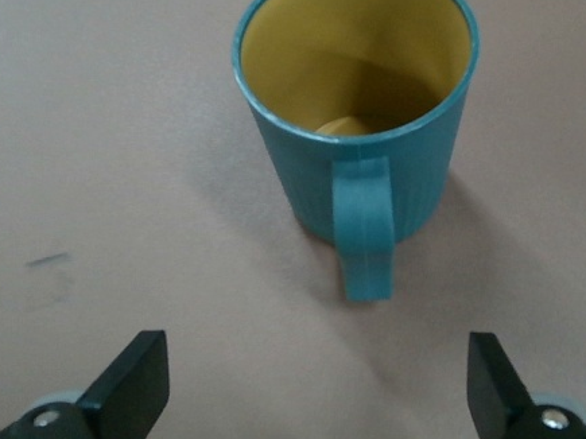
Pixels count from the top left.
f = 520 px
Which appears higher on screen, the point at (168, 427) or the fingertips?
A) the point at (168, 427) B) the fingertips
B
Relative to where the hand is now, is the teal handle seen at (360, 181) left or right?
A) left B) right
B
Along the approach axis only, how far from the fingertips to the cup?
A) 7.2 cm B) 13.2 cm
A
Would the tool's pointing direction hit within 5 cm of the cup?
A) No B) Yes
A
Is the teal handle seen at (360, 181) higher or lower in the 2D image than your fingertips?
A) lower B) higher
B
